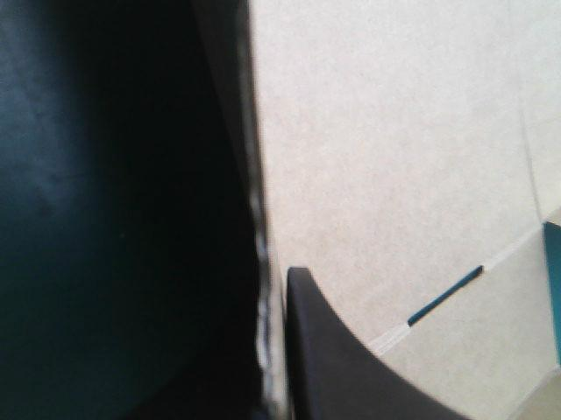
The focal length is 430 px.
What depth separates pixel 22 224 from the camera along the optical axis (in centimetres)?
11.8

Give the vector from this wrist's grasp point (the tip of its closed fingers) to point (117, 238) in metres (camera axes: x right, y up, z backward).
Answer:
(-0.050, 0.016, -0.012)

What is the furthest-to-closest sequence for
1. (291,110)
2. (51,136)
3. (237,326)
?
(291,110) > (51,136) > (237,326)

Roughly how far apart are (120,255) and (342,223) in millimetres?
91

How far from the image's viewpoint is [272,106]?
6.32 inches

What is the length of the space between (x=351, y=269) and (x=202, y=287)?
70 mm

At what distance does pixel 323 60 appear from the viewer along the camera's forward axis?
0.169m

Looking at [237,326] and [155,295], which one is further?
[155,295]

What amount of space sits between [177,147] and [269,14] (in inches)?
2.35

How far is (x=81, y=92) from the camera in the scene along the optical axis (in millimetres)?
123

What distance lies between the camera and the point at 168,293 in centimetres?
14.3

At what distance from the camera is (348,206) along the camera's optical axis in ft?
0.604

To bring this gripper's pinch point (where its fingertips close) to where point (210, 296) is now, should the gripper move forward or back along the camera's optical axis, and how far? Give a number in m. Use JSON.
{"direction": "forward", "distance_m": 0.032}

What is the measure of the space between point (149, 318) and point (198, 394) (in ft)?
0.270

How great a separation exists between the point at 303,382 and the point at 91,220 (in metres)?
0.086

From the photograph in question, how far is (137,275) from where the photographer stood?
13.7 centimetres

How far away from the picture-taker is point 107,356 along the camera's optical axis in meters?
0.134

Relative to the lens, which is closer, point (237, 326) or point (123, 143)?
point (237, 326)

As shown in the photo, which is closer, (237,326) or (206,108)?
(237,326)

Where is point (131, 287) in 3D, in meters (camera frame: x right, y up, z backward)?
(-0.045, -0.031, -0.136)

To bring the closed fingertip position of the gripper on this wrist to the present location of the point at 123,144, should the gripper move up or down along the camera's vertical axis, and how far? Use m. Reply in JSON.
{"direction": "up", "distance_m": 0.045}

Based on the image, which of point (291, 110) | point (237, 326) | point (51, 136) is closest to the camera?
point (237, 326)

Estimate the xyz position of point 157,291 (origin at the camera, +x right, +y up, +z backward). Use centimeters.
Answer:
(-3.9, -3.3, -14.1)

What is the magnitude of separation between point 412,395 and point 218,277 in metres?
0.099

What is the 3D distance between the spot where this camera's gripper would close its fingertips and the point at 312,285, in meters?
0.019

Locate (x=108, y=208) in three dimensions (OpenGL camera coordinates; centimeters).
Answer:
(-5.0, -0.6, -13.0)

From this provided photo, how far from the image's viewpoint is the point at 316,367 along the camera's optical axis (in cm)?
7.2
